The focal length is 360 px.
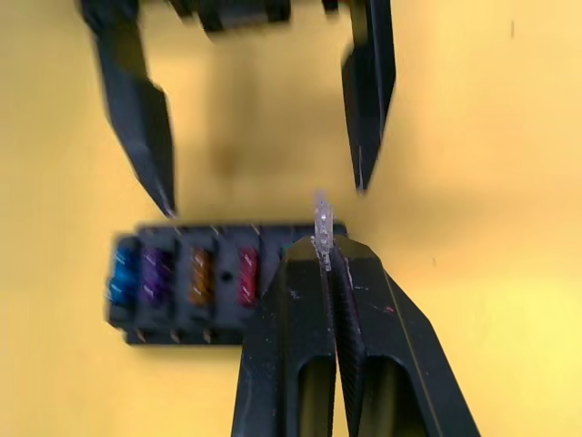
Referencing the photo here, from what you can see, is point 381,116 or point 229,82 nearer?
point 381,116

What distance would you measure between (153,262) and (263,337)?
0.309 ft

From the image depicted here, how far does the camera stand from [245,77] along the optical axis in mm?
188

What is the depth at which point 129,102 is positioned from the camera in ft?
0.417

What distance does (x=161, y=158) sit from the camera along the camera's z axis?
137 millimetres

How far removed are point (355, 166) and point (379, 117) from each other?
0.065ft

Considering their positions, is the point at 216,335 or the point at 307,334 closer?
the point at 307,334

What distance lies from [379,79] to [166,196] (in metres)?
0.091

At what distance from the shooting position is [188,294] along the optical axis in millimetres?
142

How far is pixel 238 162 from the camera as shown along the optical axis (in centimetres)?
17.9

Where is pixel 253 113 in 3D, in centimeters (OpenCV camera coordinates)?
(-2.0, -5.4, 18.4)

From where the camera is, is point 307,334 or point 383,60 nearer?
point 307,334

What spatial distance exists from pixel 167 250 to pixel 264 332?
0.314 ft

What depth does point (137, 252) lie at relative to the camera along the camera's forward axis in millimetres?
148

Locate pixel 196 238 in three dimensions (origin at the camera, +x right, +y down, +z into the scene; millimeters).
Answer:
(-40, 9, 150)

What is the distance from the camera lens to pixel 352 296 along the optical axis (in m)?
0.068

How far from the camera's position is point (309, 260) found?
0.252 feet

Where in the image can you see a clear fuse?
(321,227)
